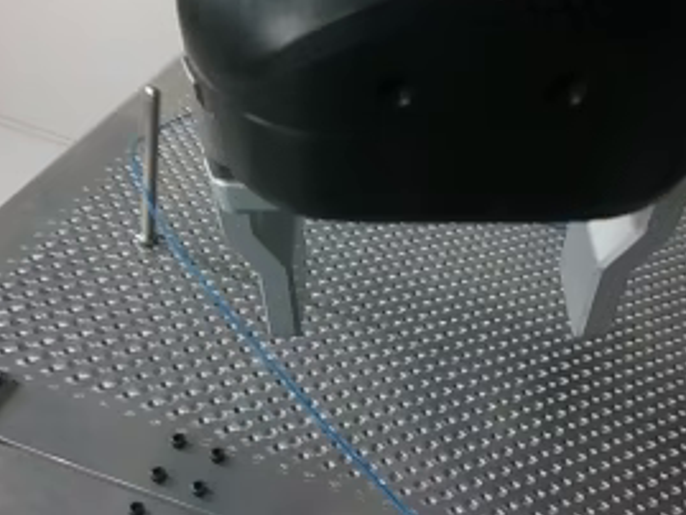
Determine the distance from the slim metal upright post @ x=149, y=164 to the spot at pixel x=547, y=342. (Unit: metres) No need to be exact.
~0.39 m.
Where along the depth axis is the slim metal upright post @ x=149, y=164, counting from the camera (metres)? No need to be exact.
~0.67 m.
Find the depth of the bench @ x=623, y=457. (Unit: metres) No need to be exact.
~0.63 m.
